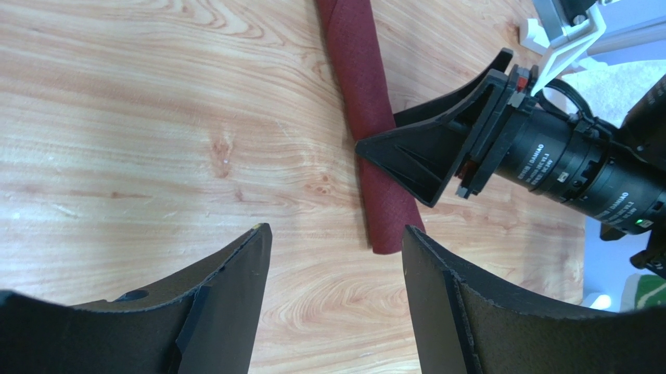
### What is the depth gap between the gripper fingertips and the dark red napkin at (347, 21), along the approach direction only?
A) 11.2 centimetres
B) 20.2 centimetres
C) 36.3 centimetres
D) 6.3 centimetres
B) 20.2 centimetres

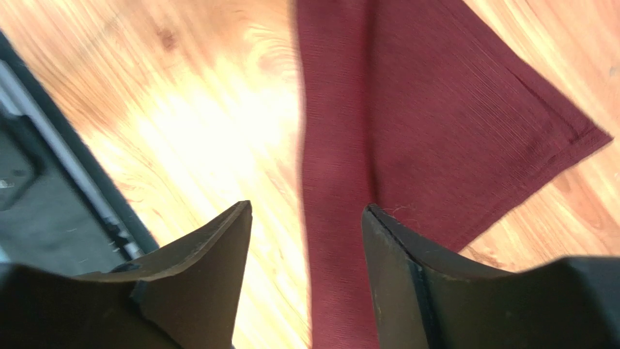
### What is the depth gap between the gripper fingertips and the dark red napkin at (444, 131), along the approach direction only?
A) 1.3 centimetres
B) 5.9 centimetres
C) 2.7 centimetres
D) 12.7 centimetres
B) 5.9 centimetres

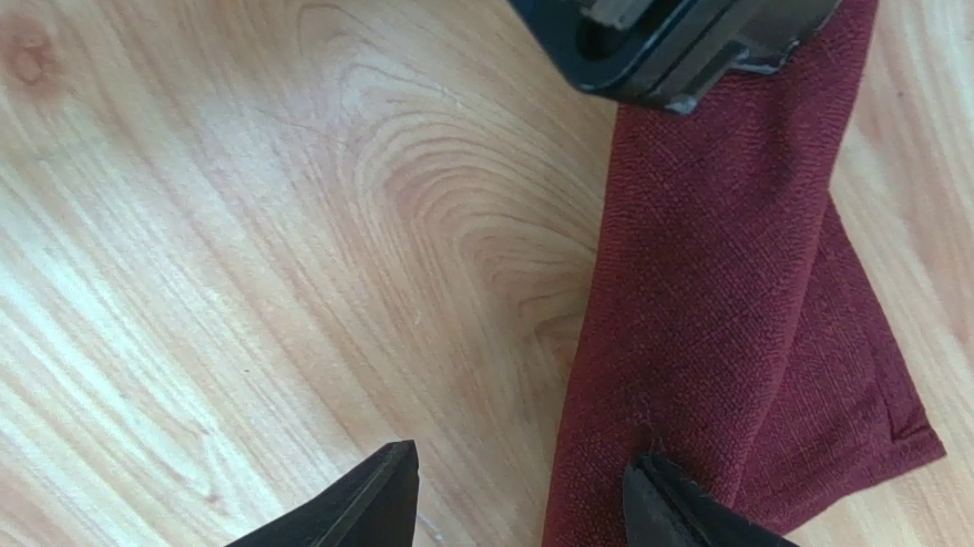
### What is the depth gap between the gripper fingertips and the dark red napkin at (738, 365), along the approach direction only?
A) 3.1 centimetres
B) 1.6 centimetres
B) 1.6 centimetres

